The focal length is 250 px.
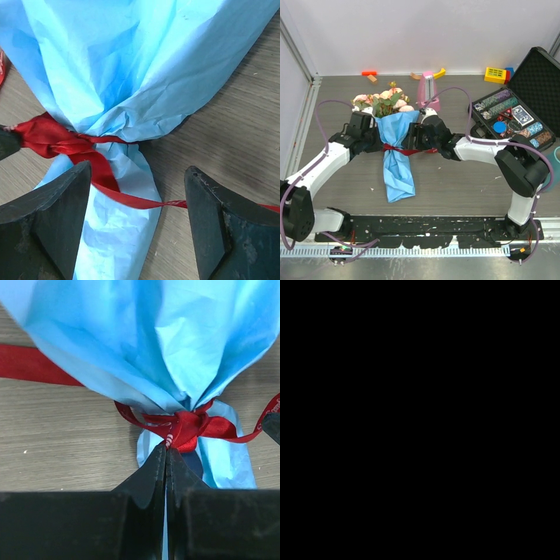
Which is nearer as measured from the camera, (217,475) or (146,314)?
(146,314)

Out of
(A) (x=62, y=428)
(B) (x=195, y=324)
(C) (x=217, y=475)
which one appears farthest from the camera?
(A) (x=62, y=428)

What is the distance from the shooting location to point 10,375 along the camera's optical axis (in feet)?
0.663

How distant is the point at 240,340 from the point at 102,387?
0.103m

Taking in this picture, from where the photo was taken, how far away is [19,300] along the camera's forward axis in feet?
0.378

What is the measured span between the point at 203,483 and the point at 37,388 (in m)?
0.166

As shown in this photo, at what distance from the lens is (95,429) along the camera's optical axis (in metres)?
0.226

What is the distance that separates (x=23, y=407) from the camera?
0.690 feet

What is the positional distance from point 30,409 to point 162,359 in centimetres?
11.9

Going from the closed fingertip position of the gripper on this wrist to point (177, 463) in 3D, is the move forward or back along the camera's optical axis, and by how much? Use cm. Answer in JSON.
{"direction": "back", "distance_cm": 3.7}

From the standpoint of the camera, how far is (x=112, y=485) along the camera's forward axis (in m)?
0.241

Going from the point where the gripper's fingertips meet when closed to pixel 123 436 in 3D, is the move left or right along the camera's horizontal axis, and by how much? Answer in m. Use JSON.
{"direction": "left", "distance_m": 0.029}

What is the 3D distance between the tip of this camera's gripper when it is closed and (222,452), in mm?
67

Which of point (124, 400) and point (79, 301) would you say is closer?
point (79, 301)

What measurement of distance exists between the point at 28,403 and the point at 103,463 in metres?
0.080

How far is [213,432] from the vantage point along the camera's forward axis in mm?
175

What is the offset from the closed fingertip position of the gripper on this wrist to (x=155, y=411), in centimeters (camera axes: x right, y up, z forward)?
(-0.4, 2.4, 2.1)

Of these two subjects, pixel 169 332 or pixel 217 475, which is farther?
pixel 217 475

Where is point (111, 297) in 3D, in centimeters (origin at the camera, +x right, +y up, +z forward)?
(-1.6, 7.2, 15.2)

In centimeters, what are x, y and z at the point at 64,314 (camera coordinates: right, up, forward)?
(-3.9, 5.5, 13.5)

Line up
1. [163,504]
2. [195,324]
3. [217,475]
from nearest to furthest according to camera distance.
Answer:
[163,504]
[195,324]
[217,475]

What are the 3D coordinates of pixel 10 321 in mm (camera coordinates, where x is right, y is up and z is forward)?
(-94, 72, 194)

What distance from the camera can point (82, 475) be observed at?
233 mm

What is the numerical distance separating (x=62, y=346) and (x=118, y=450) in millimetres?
121

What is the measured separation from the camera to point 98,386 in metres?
0.155

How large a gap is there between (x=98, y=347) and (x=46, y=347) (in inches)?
1.05

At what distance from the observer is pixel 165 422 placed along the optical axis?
16.7 centimetres
